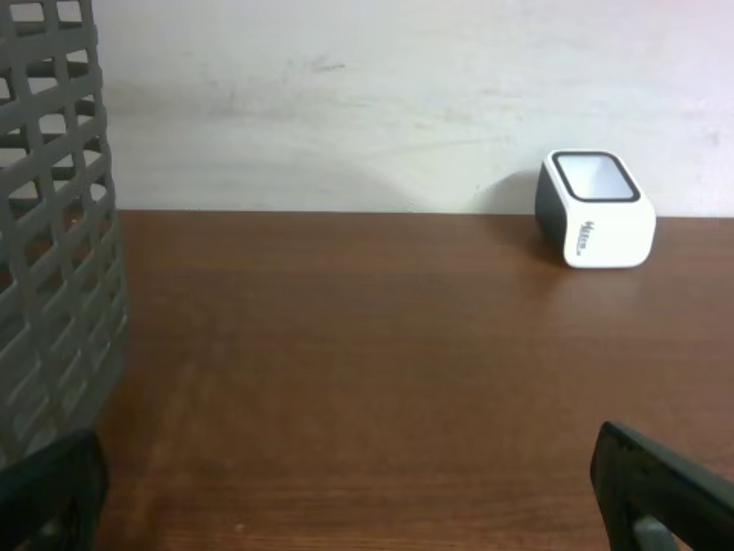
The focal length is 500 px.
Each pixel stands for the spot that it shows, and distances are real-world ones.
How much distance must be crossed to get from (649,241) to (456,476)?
34.4 centimetres

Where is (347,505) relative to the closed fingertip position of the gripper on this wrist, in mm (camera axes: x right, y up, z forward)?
(-7, -93, 177)

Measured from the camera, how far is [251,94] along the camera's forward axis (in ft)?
1.850

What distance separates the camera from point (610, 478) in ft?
0.298

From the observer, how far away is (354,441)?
0.310 metres

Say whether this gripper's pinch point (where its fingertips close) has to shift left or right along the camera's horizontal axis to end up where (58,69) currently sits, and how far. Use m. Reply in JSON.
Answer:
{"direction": "left", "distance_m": 0.143}

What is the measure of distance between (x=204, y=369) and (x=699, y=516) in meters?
0.340

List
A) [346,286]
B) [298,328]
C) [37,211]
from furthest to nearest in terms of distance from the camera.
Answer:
[346,286] > [298,328] > [37,211]

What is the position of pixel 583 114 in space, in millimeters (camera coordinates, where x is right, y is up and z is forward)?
(247, 185, 574)

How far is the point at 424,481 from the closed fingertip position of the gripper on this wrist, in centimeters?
21.3

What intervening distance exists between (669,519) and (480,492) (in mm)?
223

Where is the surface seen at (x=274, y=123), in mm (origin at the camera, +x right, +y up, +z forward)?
(-109, 179, 580)

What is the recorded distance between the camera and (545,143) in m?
0.590

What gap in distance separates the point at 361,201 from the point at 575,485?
0.421 meters

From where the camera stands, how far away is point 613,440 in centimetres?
9.0

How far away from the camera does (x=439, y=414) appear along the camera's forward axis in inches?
13.07

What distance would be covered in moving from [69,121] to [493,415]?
0.301 meters

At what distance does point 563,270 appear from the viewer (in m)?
0.505

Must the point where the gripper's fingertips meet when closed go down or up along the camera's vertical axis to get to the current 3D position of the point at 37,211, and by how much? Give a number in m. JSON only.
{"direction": "up", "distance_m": 0.063}

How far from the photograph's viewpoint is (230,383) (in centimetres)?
35.1

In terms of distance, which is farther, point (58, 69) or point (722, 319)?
point (722, 319)

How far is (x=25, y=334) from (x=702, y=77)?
671mm

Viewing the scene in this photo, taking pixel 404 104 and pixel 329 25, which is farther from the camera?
pixel 404 104

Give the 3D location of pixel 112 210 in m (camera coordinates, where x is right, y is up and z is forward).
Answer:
(-0.158, 0.040, 0.301)

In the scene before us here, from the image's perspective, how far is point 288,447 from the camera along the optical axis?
1.000ft

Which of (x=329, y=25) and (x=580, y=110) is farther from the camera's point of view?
(x=580, y=110)

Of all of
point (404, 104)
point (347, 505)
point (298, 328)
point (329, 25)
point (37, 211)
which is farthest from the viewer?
point (404, 104)
